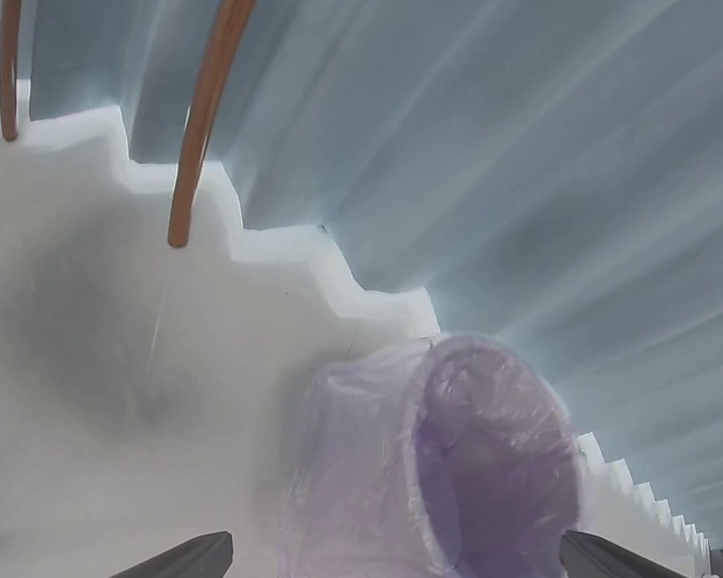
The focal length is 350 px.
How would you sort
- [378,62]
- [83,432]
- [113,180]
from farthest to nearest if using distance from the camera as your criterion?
[113,180], [378,62], [83,432]

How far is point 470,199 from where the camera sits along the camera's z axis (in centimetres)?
45.6

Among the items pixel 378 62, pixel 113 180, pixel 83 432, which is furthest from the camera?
pixel 113 180

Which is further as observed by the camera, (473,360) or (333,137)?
(333,137)

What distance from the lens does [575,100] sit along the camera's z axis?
335 millimetres

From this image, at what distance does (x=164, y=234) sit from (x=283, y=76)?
0.906 feet

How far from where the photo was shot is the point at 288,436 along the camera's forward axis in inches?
16.43

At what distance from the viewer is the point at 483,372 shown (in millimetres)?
329

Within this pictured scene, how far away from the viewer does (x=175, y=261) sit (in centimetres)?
48.7

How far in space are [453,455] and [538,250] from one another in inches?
13.45

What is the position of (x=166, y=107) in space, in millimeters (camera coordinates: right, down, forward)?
(-262, -257, 441)

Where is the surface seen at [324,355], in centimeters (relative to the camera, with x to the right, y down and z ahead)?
(-5.5, 9.8, 51.7)

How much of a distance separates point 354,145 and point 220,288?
0.273 meters

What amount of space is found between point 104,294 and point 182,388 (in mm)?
165

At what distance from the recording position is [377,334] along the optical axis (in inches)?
23.67

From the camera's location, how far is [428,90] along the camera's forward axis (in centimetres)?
44.1

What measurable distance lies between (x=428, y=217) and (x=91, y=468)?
0.500 meters

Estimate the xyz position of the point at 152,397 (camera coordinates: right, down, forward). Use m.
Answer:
(-0.244, 0.114, 0.361)

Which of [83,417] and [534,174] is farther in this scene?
[534,174]

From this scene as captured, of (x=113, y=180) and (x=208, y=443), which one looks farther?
(x=113, y=180)

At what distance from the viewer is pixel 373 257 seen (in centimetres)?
57.3

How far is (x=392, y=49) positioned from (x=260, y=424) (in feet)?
1.527

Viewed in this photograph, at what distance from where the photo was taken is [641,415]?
1.966 feet
